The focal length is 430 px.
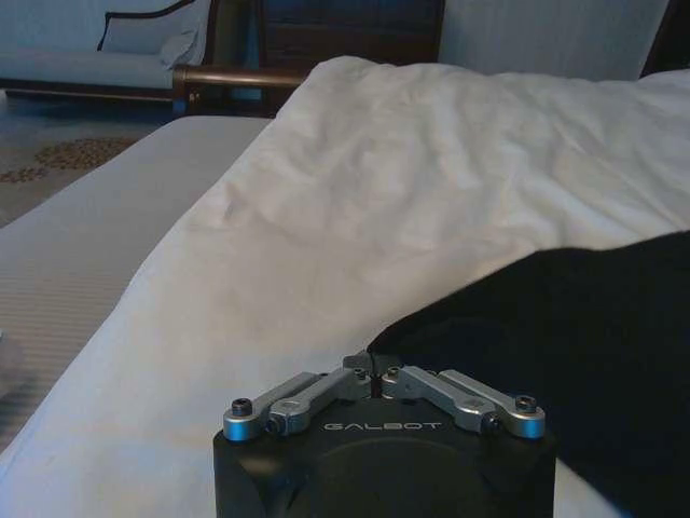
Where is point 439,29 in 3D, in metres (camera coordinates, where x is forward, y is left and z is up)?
(2.612, -0.568, 1.456)

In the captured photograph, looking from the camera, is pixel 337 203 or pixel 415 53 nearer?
pixel 337 203

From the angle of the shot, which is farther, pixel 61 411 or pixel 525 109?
pixel 525 109

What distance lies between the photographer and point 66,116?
2.97 metres

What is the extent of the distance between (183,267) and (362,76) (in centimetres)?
103.2

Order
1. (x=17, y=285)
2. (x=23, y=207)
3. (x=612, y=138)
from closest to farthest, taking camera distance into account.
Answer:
1. (x=17, y=285)
2. (x=612, y=138)
3. (x=23, y=207)

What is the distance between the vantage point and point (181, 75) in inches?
55.94

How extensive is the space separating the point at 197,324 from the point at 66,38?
3968mm

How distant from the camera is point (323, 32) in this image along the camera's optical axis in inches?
104.26

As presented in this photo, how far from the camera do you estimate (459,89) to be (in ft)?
3.15

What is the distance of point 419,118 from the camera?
0.75 meters

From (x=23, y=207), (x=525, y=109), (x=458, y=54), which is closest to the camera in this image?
(x=525, y=109)

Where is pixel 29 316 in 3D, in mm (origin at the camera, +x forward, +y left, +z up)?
(524, 397, -65)

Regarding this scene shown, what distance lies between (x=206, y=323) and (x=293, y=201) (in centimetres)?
20.0

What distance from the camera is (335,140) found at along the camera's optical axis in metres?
0.58

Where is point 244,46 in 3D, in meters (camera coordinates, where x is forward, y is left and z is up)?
(2.948, 0.723, 1.523)

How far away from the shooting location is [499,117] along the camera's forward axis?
752mm

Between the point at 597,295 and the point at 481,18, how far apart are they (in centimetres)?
331.3

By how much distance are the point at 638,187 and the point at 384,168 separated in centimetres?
29.6

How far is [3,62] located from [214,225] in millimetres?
3283

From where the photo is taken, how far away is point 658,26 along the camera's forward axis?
2962 mm

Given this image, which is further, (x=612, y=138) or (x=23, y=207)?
(x=23, y=207)

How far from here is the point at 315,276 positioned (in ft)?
0.95
